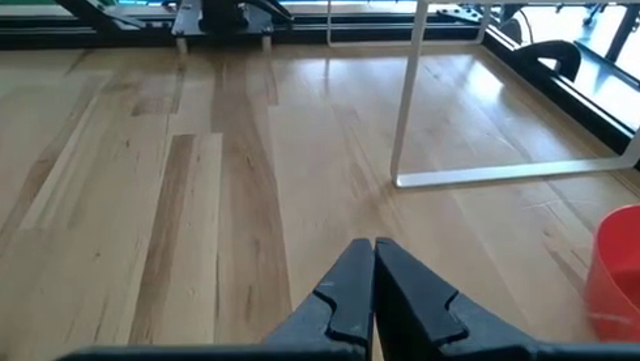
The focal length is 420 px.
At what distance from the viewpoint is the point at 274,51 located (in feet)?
1.815

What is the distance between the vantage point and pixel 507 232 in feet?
0.978

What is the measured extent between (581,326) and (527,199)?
0.114 metres

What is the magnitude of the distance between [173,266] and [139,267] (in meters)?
0.021

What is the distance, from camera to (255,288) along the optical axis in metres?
0.256

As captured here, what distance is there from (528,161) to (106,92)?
424 millimetres

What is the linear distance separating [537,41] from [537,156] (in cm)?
21.6

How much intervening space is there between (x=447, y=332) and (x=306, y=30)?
1.829 feet

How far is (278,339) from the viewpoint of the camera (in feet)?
0.194

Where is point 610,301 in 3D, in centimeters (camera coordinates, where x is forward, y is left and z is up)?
(21.1, -14.9, -6.2)

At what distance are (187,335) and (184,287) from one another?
1.34 inches

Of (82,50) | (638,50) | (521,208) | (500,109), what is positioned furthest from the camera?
(638,50)

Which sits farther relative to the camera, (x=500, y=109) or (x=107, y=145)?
(x=500, y=109)

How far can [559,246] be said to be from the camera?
287 millimetres

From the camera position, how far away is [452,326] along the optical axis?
0.063 m

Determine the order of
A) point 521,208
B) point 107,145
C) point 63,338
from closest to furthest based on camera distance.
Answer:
point 63,338 < point 521,208 < point 107,145

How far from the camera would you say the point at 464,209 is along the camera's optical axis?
0.317 metres

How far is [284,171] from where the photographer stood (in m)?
0.350

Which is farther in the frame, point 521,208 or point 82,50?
point 82,50

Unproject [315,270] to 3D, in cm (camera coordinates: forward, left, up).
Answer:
(26.8, 0.3, -5.6)

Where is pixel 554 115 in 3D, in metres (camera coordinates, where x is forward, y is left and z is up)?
(0.440, -0.248, 0.068)

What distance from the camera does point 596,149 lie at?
388 mm

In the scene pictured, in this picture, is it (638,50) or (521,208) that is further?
(638,50)
